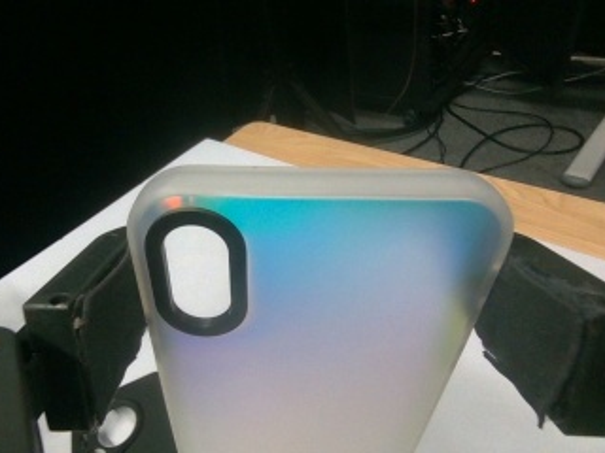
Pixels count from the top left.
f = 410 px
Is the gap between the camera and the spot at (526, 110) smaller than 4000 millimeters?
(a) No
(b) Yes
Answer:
(b)
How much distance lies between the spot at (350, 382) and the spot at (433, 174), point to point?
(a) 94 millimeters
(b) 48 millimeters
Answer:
(b)
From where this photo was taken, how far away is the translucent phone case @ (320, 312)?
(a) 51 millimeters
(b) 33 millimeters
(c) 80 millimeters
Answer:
(c)
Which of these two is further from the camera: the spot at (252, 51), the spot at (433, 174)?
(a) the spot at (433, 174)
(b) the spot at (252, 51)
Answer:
(b)
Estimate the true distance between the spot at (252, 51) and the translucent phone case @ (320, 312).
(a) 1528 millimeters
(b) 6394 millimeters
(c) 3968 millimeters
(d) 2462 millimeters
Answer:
(a)
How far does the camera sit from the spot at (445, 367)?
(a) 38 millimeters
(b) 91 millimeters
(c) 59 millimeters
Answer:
(b)
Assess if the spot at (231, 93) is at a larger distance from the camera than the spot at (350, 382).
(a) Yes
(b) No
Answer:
(a)
